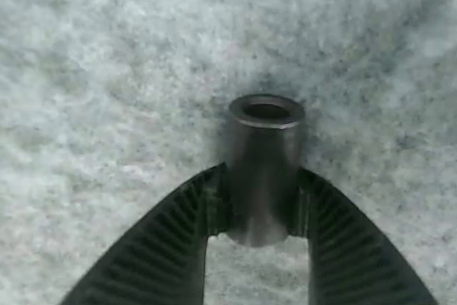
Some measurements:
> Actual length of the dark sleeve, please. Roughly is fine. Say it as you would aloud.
four centimetres
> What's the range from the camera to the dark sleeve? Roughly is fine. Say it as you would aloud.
ten centimetres
